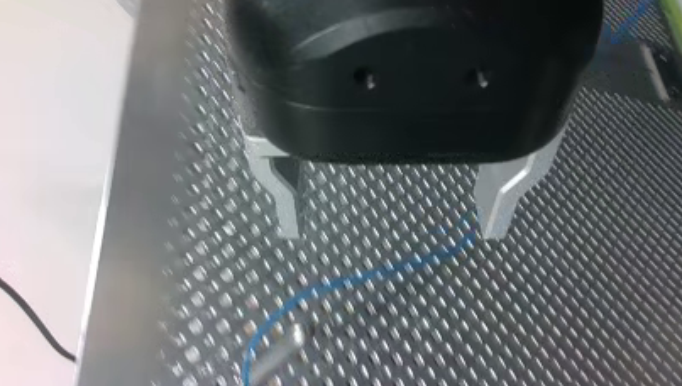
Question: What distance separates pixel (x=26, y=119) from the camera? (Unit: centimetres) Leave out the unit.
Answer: 41.2

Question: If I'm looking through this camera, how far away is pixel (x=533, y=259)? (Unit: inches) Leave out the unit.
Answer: 20.4

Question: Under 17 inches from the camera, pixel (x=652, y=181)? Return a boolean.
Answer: false

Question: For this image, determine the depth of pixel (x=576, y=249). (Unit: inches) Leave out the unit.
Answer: 21.4

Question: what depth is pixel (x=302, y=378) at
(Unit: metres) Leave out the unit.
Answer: 0.388

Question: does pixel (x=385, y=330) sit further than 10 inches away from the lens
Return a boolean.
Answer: true

